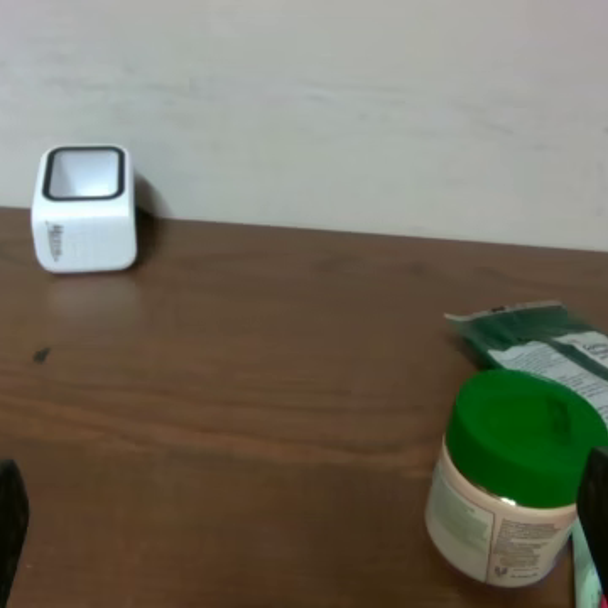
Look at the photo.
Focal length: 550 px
[request] Should the end effector go left or right so it's aligned with the green lid at (527, 429)?
[reply] right
[request] Along the gripper's forward direction, how far do the fingertips have left to the green lid at (527, 429)? Use centimeters. Number only.
[reply] 12.0
